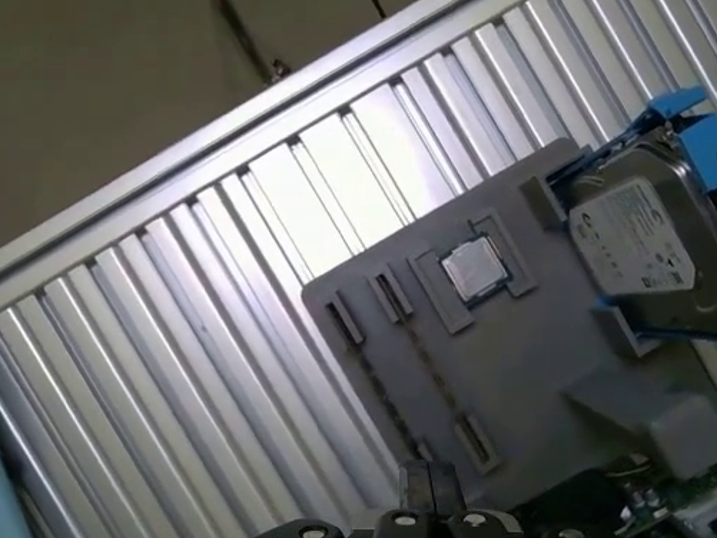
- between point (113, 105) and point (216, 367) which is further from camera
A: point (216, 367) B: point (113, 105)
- B
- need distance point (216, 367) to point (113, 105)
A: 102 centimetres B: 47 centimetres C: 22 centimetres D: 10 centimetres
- A
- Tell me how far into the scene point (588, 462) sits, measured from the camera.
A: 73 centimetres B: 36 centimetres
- B
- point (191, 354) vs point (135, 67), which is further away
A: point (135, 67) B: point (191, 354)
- A
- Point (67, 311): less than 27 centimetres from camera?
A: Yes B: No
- B
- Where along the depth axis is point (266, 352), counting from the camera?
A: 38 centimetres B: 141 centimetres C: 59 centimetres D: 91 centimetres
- A
